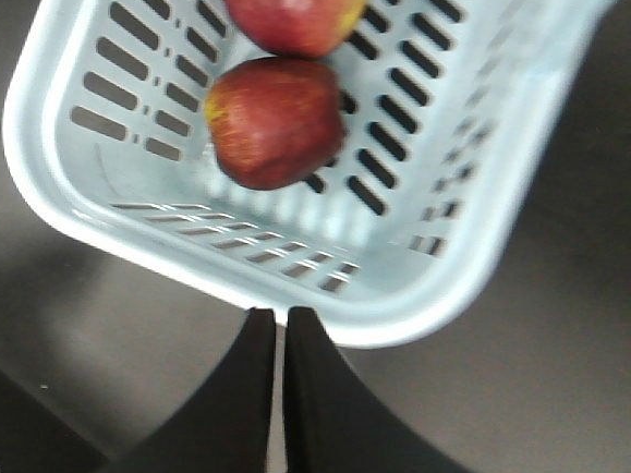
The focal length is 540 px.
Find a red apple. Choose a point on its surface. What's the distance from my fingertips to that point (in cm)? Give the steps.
Where the fingertips would meet: at (280, 346), depth ≈ 12.0 cm
Red apple: at (300, 12), depth ≈ 29.3 cm
Ahead = object depth - fingertip depth = 29.3 - 12.0 = 17.3 cm
Right of the fingertips ≈ 1.1 cm
Down from the fingertips ≈ -13.8 cm
Distance = √(ahead² + right² + down²) = √(17.3² + 1.1² + (-13.8)²) = 22.2 cm
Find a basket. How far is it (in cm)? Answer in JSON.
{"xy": [458, 63], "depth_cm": 33.6}
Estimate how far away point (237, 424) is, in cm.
7.2
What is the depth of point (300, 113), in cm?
28.6
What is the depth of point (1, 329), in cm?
39.5
